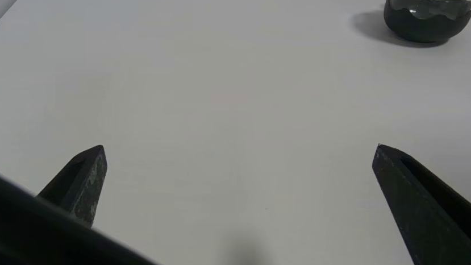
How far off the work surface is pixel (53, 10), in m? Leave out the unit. 0.000
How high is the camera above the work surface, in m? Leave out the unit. 0.172
